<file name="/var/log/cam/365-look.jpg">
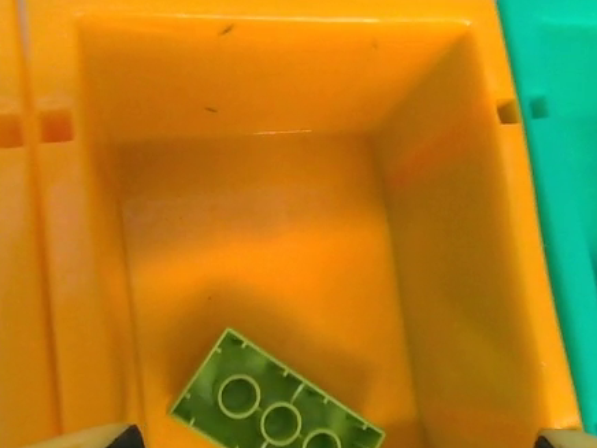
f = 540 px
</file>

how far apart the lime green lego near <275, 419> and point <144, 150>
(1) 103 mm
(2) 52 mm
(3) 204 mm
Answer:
1
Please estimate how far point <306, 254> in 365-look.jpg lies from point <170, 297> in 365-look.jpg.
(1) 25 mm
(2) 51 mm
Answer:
2
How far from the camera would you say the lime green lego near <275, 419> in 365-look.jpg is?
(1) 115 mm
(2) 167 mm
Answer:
2
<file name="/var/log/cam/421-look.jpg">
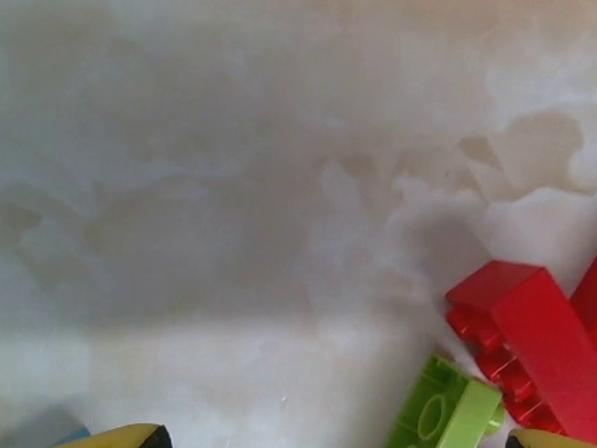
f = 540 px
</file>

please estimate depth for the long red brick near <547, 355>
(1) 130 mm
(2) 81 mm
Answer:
1
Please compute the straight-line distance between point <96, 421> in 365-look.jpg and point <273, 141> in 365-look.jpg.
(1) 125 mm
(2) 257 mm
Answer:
1
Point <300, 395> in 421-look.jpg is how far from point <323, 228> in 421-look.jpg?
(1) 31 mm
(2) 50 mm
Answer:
2
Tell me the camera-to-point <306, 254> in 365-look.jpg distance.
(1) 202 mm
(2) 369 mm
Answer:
1
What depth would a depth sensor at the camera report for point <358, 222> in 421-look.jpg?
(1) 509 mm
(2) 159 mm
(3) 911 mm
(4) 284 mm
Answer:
2
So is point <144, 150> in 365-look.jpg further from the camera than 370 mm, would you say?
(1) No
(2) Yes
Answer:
1
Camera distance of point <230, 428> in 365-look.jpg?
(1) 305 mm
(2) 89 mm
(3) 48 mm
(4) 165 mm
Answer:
4
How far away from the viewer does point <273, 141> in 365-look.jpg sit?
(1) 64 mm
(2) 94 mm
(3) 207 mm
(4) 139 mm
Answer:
3
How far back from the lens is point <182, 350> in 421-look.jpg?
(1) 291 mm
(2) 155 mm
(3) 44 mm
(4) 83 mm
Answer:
2
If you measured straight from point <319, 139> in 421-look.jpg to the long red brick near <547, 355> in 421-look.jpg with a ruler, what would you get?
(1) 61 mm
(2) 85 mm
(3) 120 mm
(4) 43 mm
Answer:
2
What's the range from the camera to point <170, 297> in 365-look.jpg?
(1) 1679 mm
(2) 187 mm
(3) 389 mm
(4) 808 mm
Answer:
2
